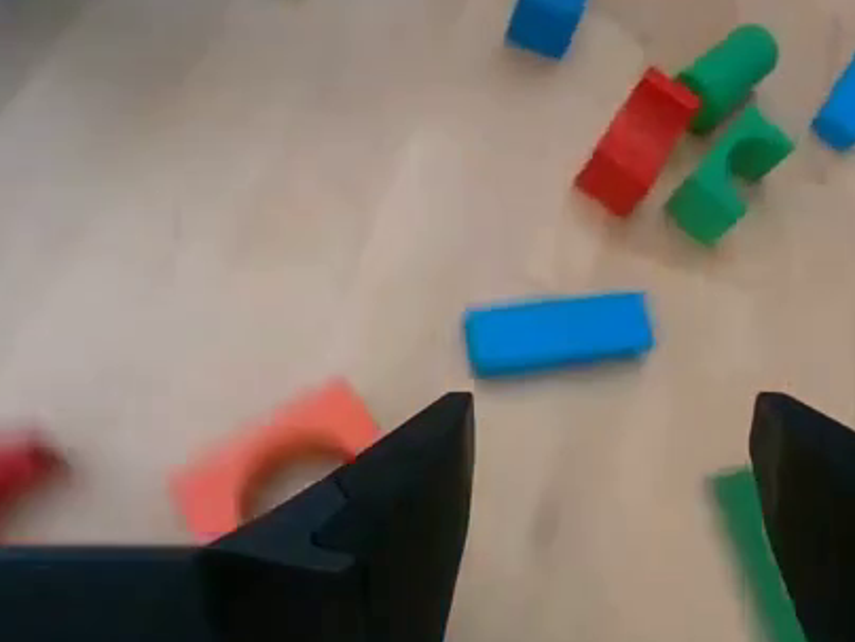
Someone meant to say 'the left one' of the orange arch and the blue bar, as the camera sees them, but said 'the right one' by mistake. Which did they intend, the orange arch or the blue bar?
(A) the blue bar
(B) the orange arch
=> B
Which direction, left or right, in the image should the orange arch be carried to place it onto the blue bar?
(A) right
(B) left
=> A
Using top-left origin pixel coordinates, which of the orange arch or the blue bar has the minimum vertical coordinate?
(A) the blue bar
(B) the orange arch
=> A
